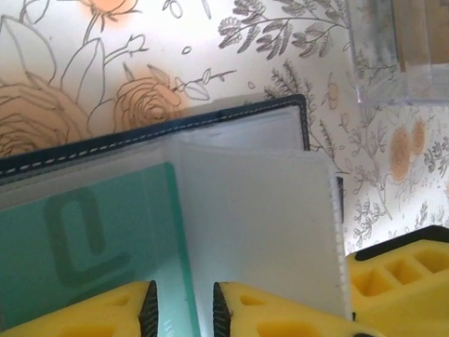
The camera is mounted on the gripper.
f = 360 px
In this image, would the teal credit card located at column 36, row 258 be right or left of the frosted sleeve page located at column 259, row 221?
left
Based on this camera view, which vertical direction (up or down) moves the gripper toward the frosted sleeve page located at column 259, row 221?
up
